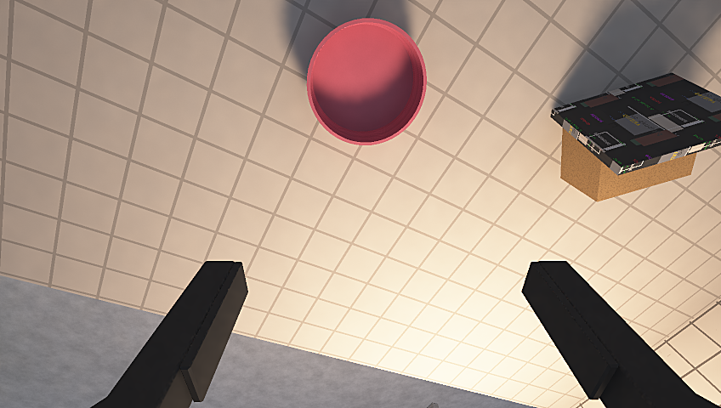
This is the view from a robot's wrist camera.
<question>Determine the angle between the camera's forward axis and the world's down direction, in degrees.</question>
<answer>30</answer>
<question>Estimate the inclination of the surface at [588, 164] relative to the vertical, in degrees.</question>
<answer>0</answer>
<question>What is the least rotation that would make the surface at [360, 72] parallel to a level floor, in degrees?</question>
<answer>0</answer>
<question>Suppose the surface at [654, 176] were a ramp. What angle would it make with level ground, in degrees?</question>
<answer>0</answer>
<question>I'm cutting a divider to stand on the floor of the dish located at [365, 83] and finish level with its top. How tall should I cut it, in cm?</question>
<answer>3.1</answer>
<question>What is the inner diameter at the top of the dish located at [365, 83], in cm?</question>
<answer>10.0</answer>
